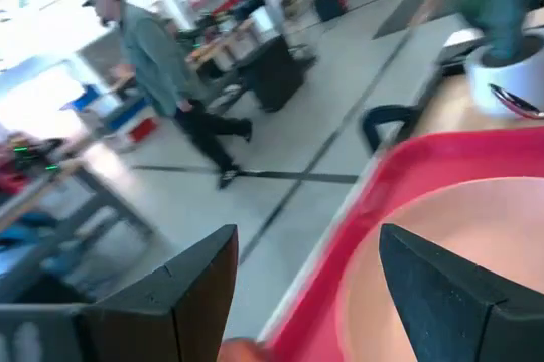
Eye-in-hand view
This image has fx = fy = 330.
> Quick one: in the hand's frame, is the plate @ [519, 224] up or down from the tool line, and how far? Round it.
Move the gripper 8 cm down.
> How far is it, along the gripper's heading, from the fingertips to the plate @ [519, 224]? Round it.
Roughly 16 cm.
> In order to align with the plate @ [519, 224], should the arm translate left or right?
I'd say right.
